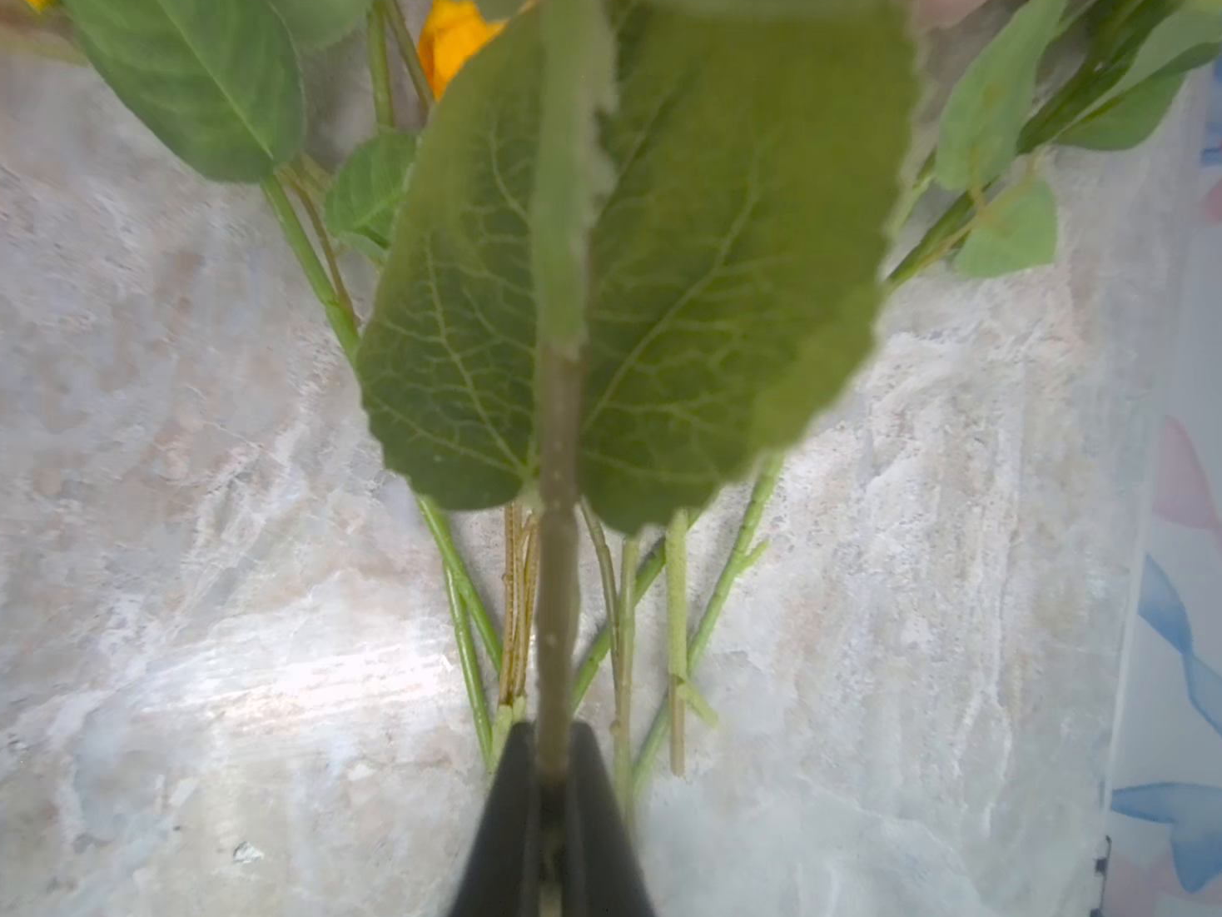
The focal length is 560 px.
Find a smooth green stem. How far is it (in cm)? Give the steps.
Location: (456, 603)
Endpoints: (447, 568), (491, 758)
Size in pixels = √((491 - 447)² + (758 - 568)²) = 195 px
Real size ≈ 6.8 cm
Depth = focal length · real size / size in pixels = 560 · 6.8 / 195 = 19.5 cm
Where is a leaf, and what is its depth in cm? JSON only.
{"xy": [179, 27], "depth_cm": 12.4}
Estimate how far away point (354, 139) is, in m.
0.16
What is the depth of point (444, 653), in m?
0.19
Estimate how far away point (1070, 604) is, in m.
0.24
